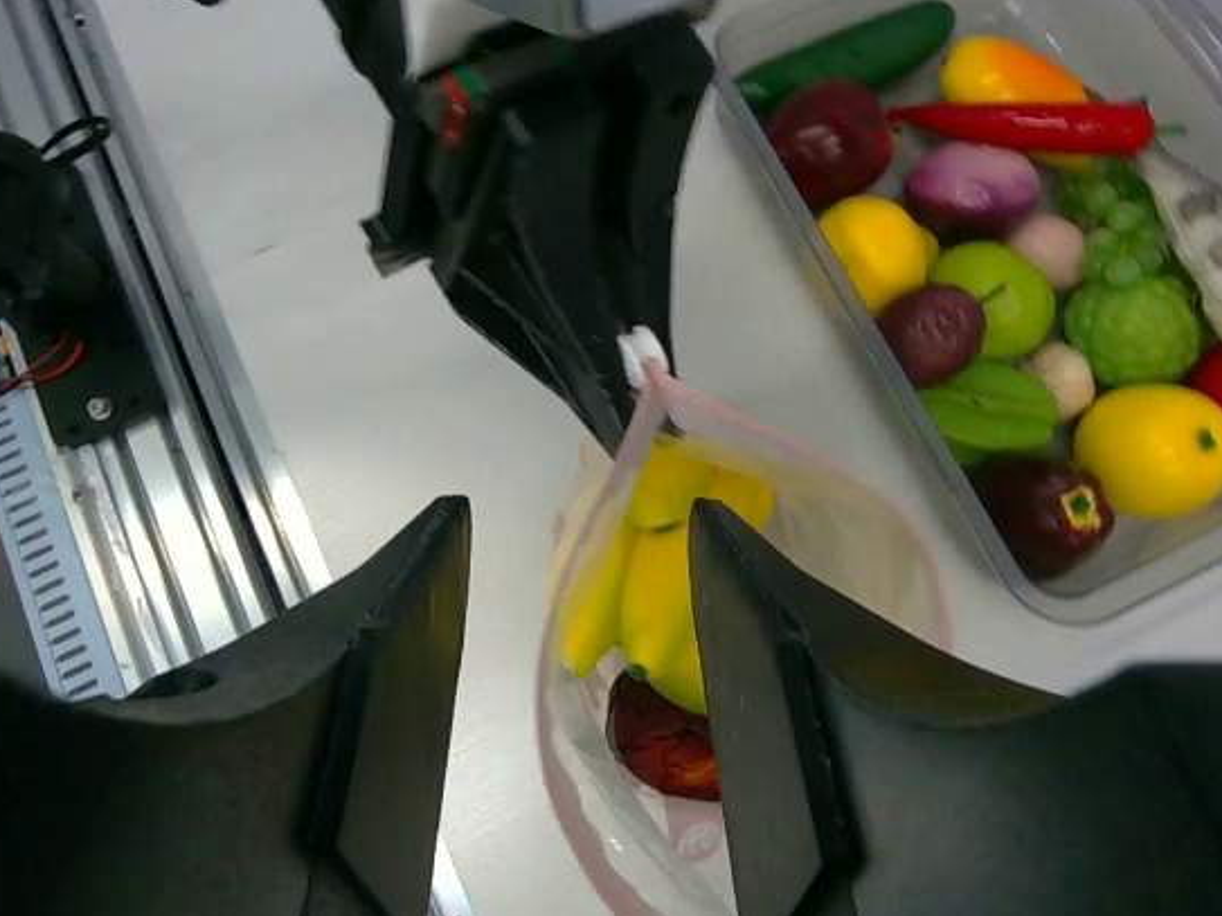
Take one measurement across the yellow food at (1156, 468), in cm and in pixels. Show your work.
Physical size ≈ 7.5 cm
Edge pixels: (1156, 385), (1156, 516)
Size in the image = 516 - 385 = 131 px
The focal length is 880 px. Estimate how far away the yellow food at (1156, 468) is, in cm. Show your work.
Depth = focal length × physical size / size in the image = 880 × 7.5 / 131 = 50.4 cm
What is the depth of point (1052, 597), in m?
0.451
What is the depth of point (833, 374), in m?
0.570
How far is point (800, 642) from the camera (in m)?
0.084
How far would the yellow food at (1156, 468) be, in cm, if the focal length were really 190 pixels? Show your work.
Depth = focal length × physical size / size in the image = 190 × 7.5 / 131 = 10.9 cm
